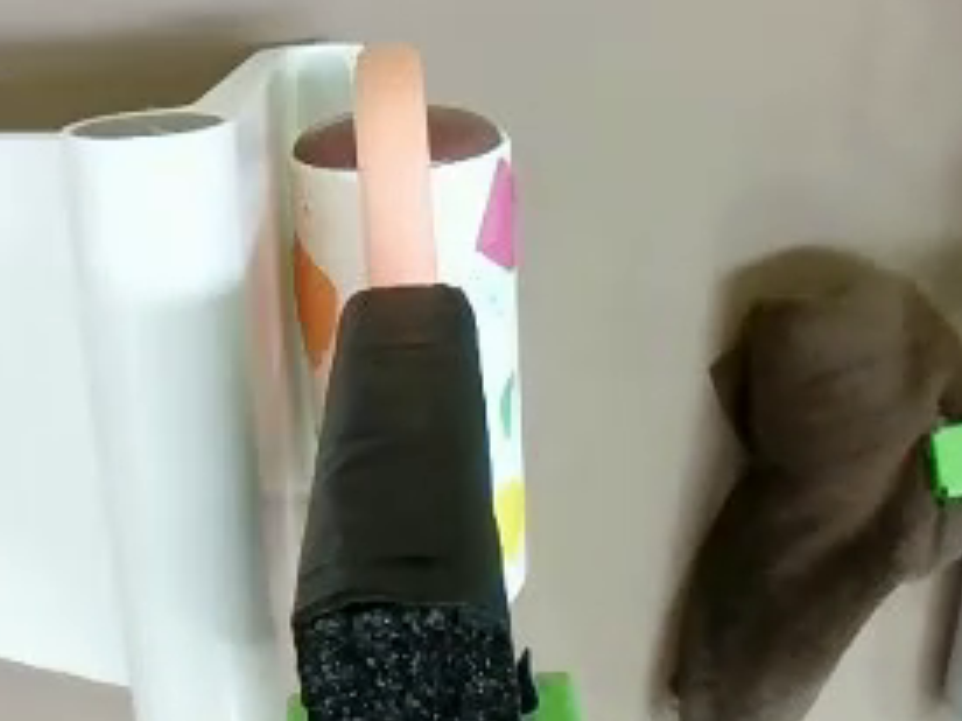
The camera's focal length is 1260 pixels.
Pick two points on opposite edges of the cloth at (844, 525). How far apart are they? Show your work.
Physical size ≈ 14.2 cm
Edge pixels: (820, 691), (881, 271)
Size in the image = √((881 - 820)² + (691 - 271)²) = 424 px
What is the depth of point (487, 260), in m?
0.22
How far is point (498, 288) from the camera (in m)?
0.23
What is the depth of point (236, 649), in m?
0.20
